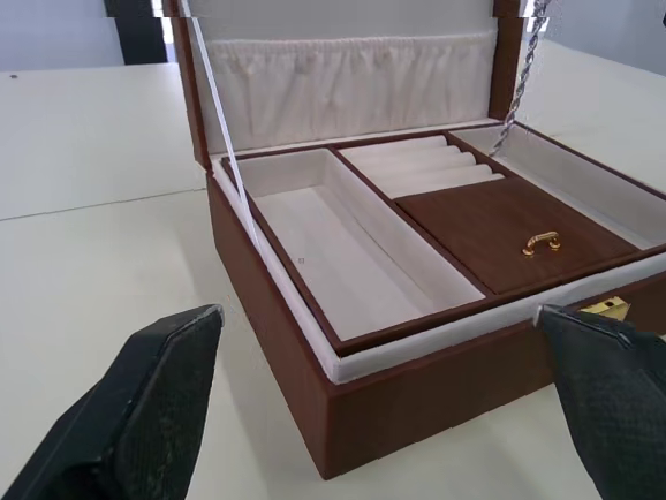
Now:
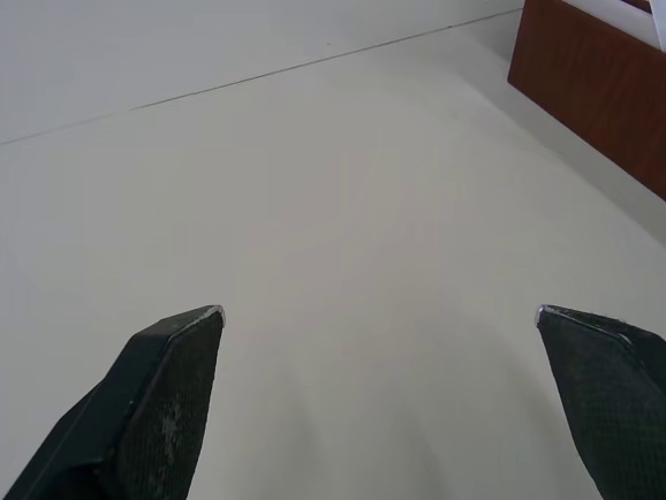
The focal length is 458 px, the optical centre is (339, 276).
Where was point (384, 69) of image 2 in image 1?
[116, 224]
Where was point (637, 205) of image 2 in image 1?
[252, 383]
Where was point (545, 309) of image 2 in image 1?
on the gripper
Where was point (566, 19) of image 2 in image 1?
[223, 203]
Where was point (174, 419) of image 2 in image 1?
on the gripper
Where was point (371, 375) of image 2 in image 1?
out of view
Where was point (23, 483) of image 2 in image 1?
on the gripper
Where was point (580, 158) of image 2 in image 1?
[232, 329]
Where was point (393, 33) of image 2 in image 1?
[150, 190]
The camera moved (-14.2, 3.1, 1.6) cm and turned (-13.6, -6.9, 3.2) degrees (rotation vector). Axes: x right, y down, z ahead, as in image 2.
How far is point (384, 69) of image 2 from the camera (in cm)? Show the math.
Same point in image 1: (116, 224)
Lens distortion: small
Corrected for the turn = (116, 224) rotated by (13.6, 6.9, -3.2) degrees = (166, 126)
Disparity in x = 166 - 384 = -218 px
Pixels from centre = 166 - 339 = -173 px
Depth = (focal length * move right - pixels from centre * move ahead) / disparity = (458 * (-14.2) - (-173) * 1.6) / (-218) = (-6503.6 - (-276.8)) / (-218) = -6226.8 / (-218) = 28.6 cm
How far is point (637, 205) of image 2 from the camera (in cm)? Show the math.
Same point in image 1: (252, 383)
Lens distortion: small
Corrected for the turn = (252, 383) rotated by (13.6, 6.9, -3.2) degrees = (313, 275)
Disparity in x = 313 - 637 = -324 px
Pixels from centre = 313 - 339 = -26 px
Depth = (focal length * move right - pixels from centre * move ahead) / disparity = (458 * (-14.2) - (-26) * 1.6) / (-324) = (-6503.6 - (-41.6)) / (-324) = -6462 / (-324) = 19.9 cm
